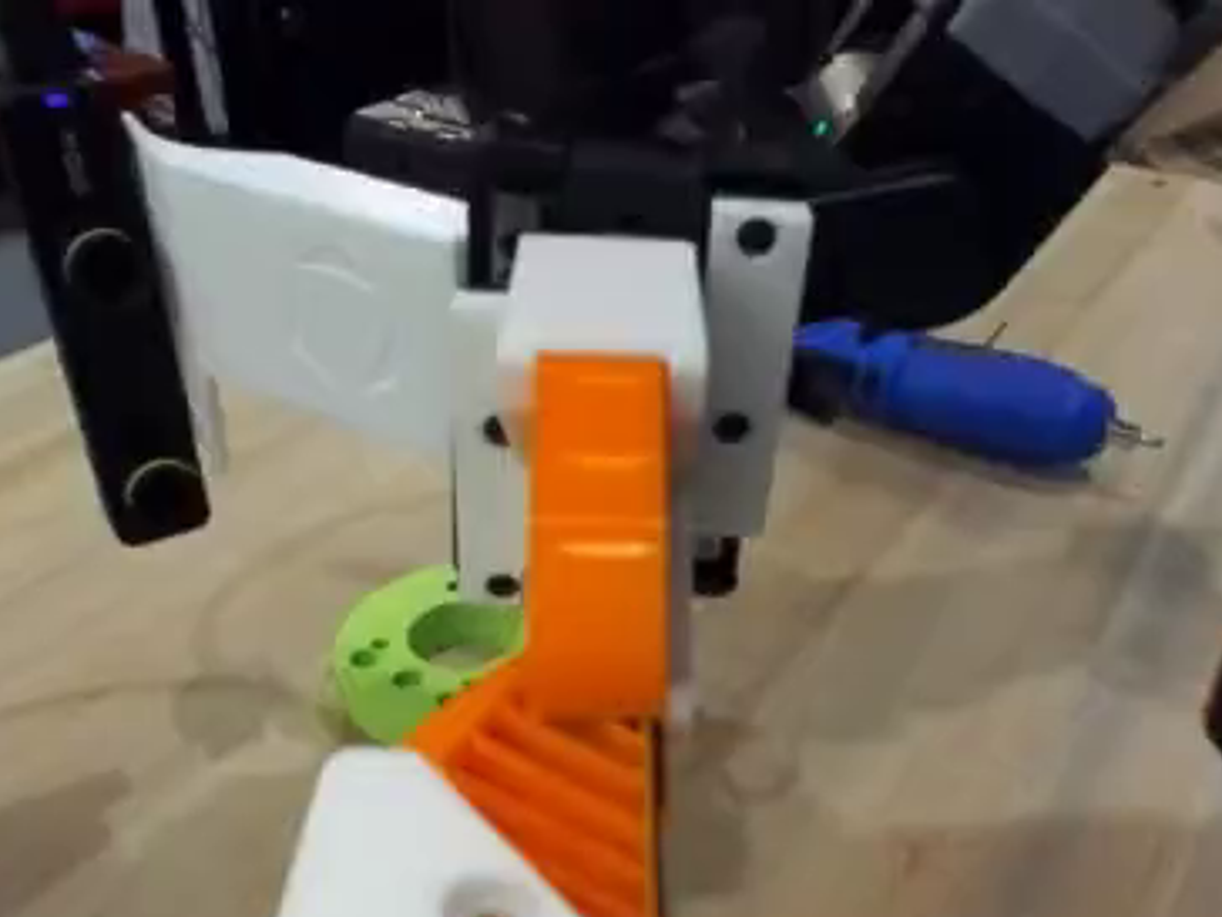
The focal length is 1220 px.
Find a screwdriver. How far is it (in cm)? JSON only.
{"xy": [988, 401], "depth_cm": 54.0}
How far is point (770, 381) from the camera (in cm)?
24.2
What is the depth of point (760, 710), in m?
0.427
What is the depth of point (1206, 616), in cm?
47.5
